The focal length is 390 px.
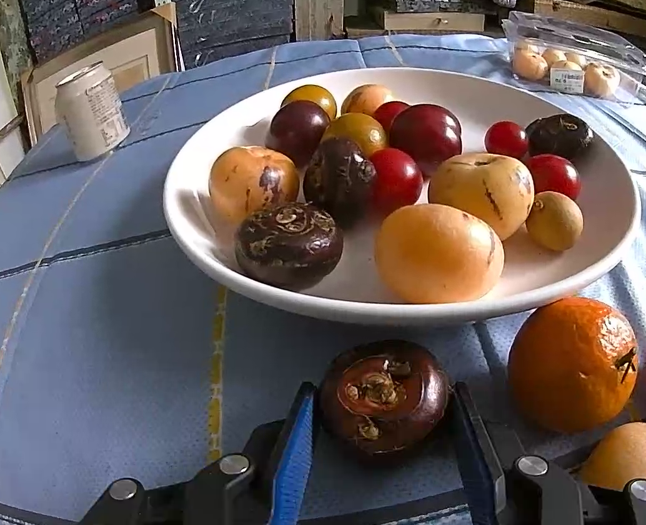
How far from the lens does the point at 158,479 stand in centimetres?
11.6

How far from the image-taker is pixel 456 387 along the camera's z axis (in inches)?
4.19

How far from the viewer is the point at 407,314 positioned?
0.346ft

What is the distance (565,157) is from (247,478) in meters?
0.223

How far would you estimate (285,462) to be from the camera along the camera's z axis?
79mm

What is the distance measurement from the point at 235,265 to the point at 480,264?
0.093 meters

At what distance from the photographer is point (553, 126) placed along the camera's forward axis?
0.191m

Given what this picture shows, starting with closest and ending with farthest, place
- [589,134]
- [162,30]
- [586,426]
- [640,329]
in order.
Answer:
[586,426] < [640,329] < [589,134] < [162,30]

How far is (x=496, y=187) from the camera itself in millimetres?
136

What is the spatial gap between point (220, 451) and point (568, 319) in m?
0.124

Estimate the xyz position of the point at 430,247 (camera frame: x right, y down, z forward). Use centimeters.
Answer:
(3.2, -0.5, 11.1)

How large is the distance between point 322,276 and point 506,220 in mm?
75

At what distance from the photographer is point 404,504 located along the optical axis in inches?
4.00

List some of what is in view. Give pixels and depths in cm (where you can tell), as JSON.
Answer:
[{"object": "white can", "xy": [91, 110], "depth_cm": 29.4}, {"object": "dark brown water chestnut", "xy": [383, 398]}, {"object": "white bowl", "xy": [196, 220], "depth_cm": 17.3}, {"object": "tan round fruit", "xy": [640, 460], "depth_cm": 6.9}, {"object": "blue checked cloth", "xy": [71, 339], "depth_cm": 16.9}]

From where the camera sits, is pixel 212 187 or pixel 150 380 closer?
pixel 150 380

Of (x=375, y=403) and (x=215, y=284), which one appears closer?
(x=375, y=403)

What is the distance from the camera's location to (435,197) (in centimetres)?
15.2

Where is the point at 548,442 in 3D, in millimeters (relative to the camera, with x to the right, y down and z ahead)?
(76, 62, 105)
